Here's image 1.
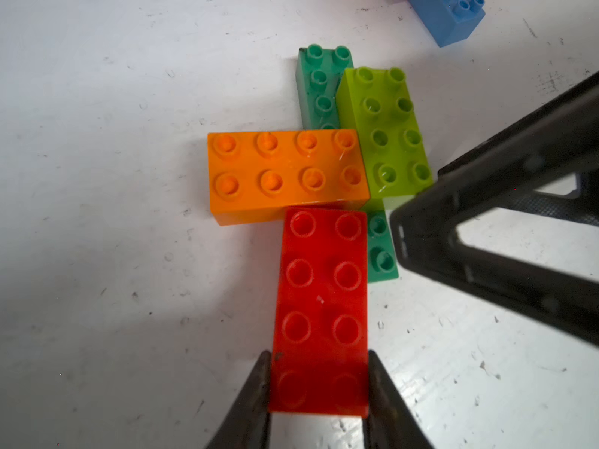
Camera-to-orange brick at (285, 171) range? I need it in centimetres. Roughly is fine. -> 10cm
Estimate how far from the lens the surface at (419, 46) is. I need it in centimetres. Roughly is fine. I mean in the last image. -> 18cm
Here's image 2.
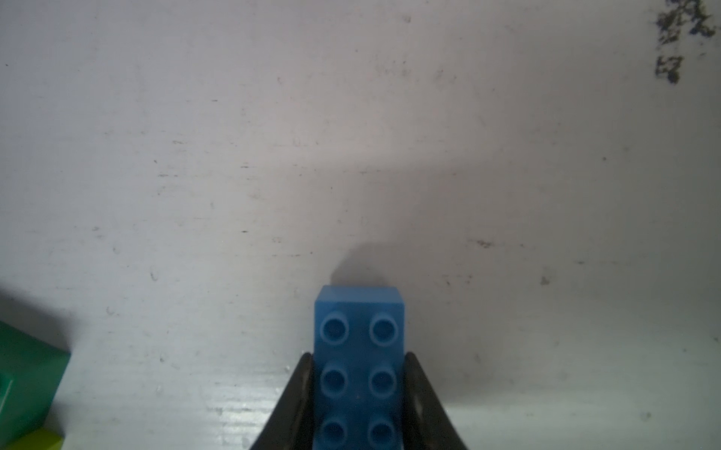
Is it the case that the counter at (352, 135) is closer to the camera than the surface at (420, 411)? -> No
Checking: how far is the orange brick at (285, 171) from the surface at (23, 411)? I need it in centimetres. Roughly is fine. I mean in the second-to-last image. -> 13cm
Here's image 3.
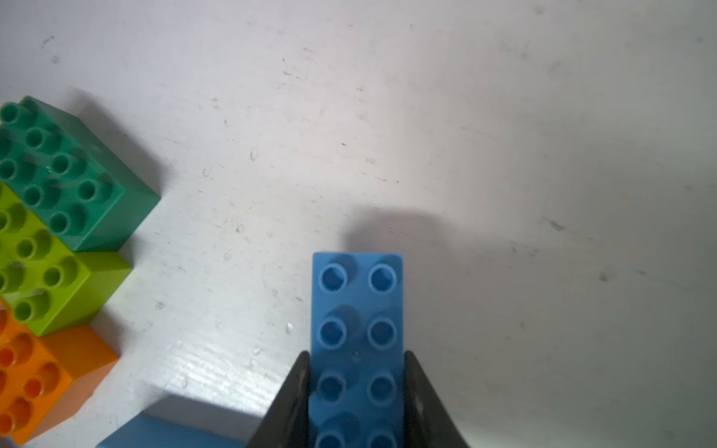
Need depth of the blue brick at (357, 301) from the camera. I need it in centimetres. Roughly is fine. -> 8cm
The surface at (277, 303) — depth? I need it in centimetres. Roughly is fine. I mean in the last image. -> 12cm
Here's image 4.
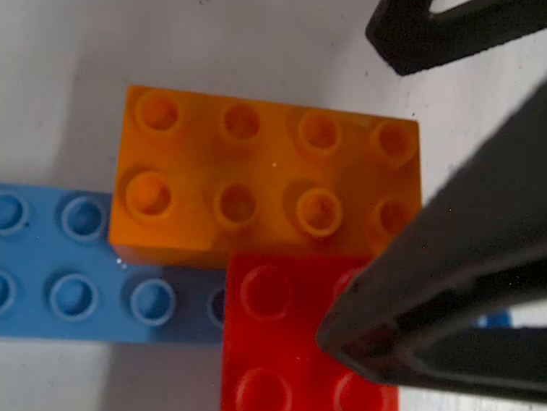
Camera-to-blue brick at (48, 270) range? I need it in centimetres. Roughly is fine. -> 11cm
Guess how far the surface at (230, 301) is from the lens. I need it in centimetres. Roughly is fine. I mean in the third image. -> 12cm
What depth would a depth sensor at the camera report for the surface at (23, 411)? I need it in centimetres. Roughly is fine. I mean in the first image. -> 11cm
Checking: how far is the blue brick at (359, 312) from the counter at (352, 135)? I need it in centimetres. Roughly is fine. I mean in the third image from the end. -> 7cm
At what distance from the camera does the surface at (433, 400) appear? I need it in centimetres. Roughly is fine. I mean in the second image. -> 7cm
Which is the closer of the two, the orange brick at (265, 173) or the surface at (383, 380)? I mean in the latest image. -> The surface at (383, 380)
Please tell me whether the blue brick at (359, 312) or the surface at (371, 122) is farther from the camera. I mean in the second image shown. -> The surface at (371, 122)
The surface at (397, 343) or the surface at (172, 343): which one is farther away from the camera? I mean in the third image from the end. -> The surface at (172, 343)
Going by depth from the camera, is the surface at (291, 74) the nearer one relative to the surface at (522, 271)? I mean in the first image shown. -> No
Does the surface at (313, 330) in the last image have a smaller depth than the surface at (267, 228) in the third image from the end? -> Yes
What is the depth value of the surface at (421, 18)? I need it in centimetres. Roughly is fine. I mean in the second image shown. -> 11cm
